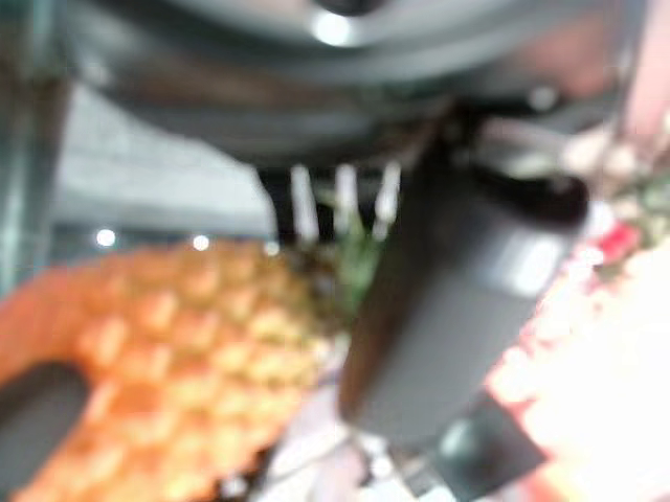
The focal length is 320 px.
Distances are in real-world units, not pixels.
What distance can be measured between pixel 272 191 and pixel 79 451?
0.116 m

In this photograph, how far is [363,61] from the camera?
0.043 m

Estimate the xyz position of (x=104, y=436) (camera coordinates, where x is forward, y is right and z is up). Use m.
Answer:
(0.105, -0.082, -0.058)

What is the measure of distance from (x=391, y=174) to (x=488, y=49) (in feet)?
0.295

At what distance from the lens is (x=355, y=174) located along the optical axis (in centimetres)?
14.8

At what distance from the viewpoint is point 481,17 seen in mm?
38

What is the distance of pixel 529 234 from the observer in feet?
0.154

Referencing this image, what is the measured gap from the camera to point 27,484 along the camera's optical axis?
0.090m

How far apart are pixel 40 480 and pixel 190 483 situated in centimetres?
4.6

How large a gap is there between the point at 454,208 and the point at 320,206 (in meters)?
0.122

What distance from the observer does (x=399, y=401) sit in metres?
0.086

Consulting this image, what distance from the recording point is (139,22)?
0.129ft

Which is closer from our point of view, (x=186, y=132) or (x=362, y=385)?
(x=186, y=132)

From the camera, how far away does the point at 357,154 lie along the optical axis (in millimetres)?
68

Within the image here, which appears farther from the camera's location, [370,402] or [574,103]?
[370,402]

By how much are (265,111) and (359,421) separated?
0.287 ft

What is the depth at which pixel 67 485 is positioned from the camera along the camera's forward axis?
99 millimetres

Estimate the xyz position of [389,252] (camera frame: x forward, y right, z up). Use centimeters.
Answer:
(6.7, 0.9, 0.2)

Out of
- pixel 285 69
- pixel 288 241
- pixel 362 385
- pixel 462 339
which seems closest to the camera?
pixel 285 69

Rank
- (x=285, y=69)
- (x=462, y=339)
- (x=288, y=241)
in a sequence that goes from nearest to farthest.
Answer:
1. (x=285, y=69)
2. (x=462, y=339)
3. (x=288, y=241)

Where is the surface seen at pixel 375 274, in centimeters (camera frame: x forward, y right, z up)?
(7.7, 0.6, -0.3)
